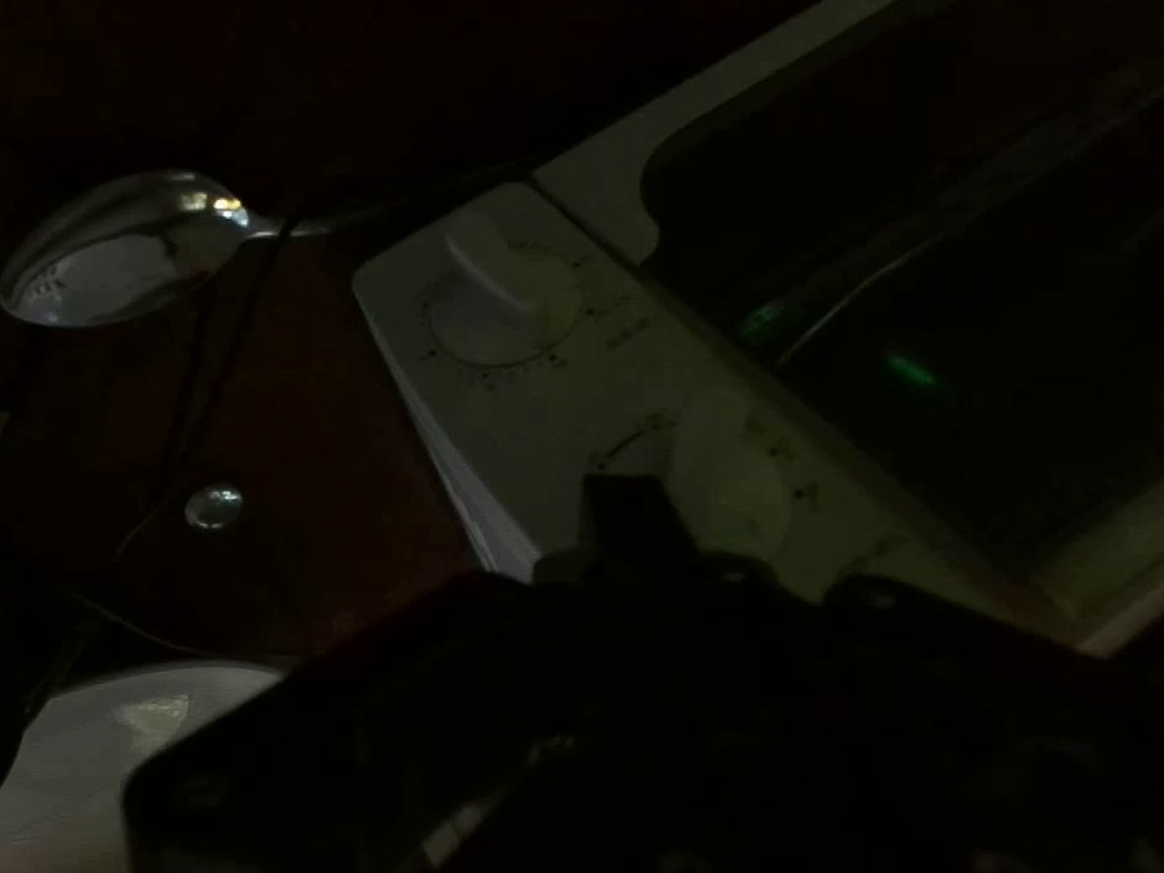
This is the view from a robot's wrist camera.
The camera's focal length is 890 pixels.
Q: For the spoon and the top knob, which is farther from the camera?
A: The spoon
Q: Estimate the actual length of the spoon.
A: 5.9cm
